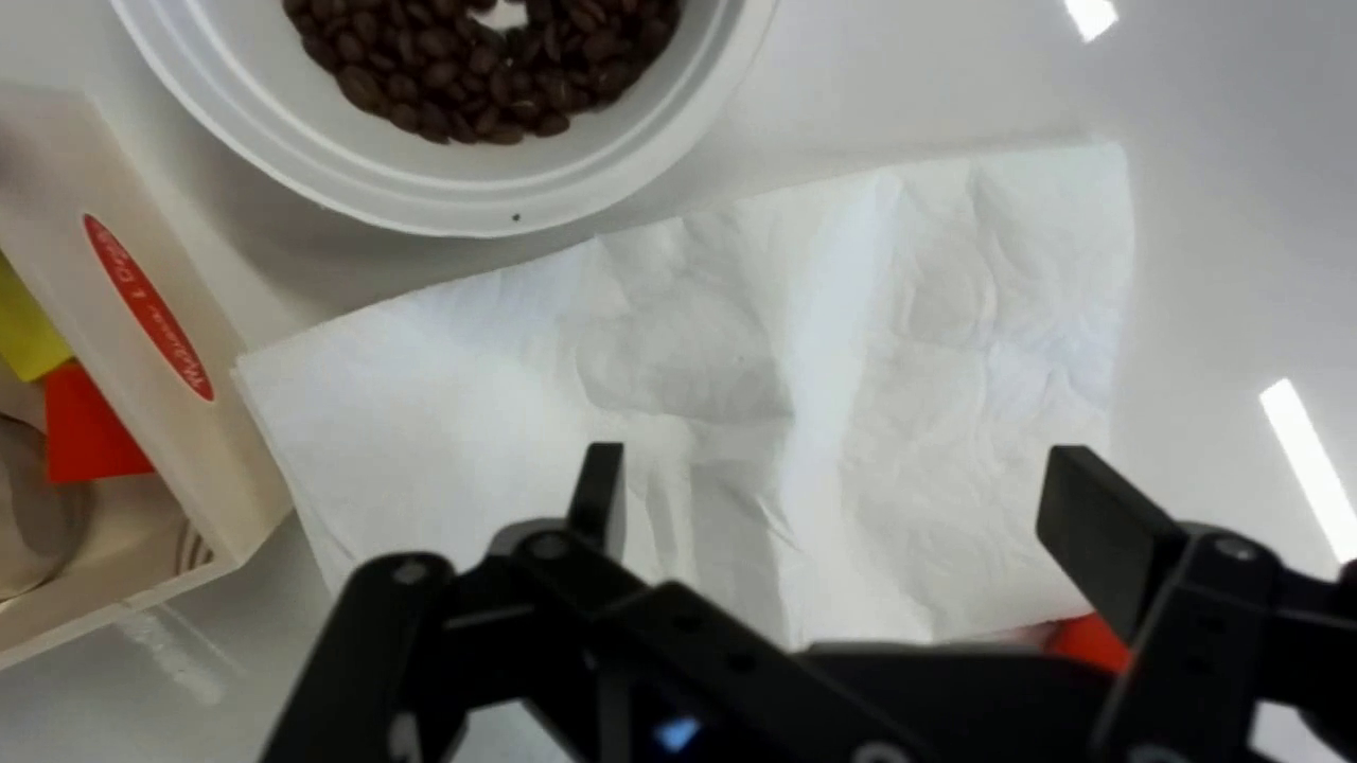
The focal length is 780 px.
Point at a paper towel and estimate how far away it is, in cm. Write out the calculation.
Location: (922, 317)
Endpoints: (289, 480), (1113, 380)
Apparent size = √((1113 − 289)² + (480 − 380)²) = 830 px
True size ≈ 26.6 cm
Depth = focal length × true size ÷ apparent size = 780 × 26.6 ÷ 830 = 25.0 cm
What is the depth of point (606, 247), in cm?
24.7
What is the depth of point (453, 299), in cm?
23.3
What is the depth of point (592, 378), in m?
0.257
